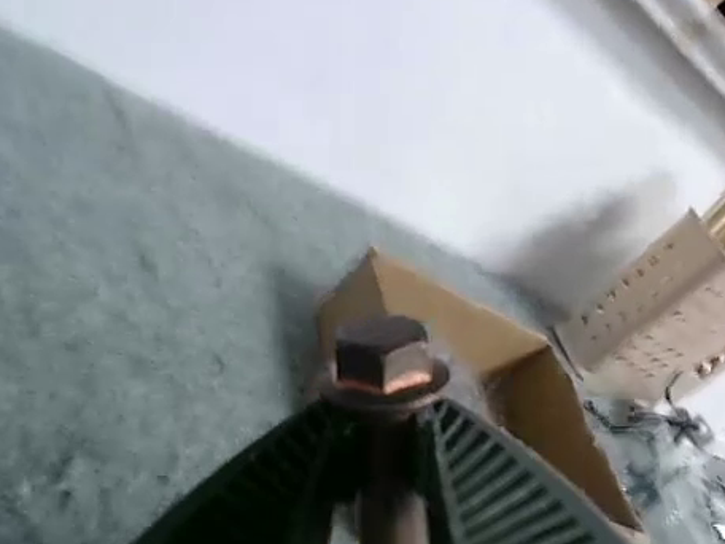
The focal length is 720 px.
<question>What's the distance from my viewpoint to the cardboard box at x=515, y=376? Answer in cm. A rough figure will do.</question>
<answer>46 centimeters</answer>
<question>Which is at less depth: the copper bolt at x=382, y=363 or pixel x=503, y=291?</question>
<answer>the copper bolt at x=382, y=363</answer>
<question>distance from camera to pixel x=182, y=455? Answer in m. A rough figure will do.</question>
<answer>0.27 meters</answer>
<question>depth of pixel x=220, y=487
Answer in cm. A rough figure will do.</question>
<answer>11 centimeters</answer>
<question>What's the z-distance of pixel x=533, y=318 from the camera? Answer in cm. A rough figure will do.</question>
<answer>62 centimeters</answer>
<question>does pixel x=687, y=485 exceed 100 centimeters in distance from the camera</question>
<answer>no</answer>
